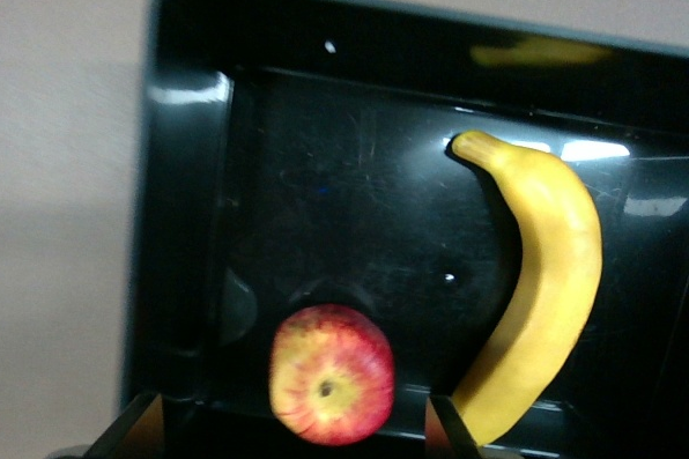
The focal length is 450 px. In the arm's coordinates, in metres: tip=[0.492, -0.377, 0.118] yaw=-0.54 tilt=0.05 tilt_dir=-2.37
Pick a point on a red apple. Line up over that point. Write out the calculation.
Red apple: at (331, 374)
Going straight down, the gripper lands at: (303, 361)
Offset right in the image ≈ 0.014 m
Offset up in the image ≈ -0.007 m
Image right, in the arm's axes = (cos(yaw), sin(yaw)) = (cos(-0.54), sin(-0.54)) = (0.858, -0.514)
Image up, in the arm's axes = (-sin(yaw), cos(yaw)) = (0.514, 0.858)
Move = offset right × image right + offset up × image up = 0.014 × (0.858, -0.514) + (-0.007) × (0.514, 0.858) = (0.008, -0.013) m
Goal = tip + move = (0.492, -0.377) + (0.008, -0.013) = (0.500, -0.390) m
Distance to move = √(0.008² + (-0.013)²) = 0.015 m
Lined up before the move (within 0.02 m)? 0.015 < 0.02, so yes
